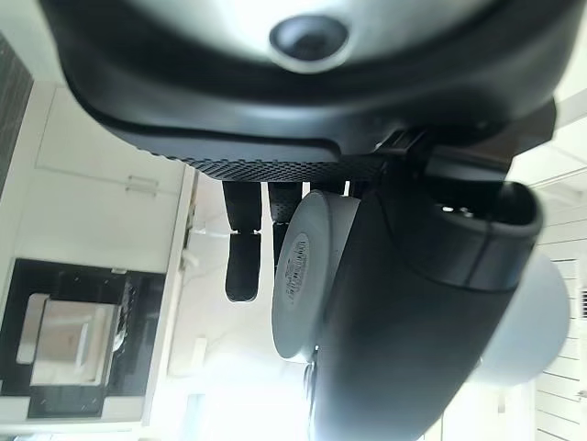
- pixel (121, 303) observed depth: 1.296m
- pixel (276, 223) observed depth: 0.159m
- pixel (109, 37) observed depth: 0.044m
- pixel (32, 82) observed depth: 1.265m
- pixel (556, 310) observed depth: 0.102m
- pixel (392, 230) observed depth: 0.057m
